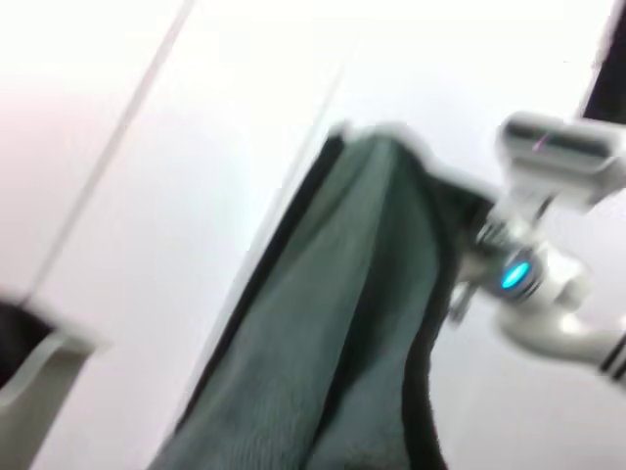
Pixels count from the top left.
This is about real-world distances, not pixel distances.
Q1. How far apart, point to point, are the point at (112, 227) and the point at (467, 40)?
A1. ~62.0 centimeters.

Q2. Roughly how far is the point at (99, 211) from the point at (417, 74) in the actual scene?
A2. ~53.8 centimeters.

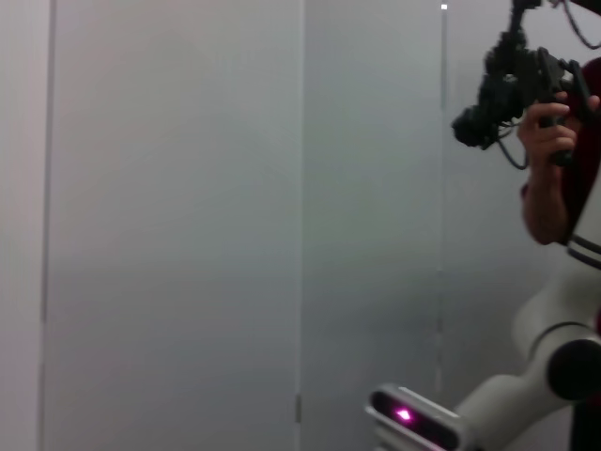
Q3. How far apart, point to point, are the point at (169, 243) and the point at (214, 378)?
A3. ~21.2 centimeters.

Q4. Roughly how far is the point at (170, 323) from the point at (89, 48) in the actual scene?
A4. ~41.7 centimeters.

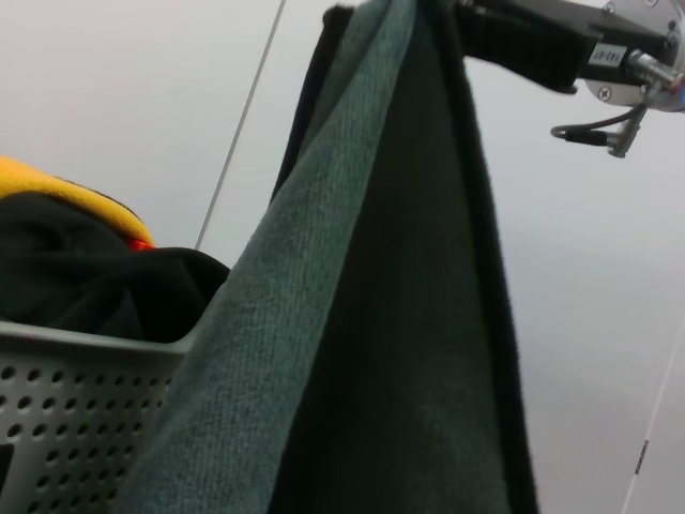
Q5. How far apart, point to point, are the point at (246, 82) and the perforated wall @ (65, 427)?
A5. ~46.0 centimeters.

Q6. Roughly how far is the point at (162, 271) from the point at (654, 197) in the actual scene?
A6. ~69.5 centimeters.

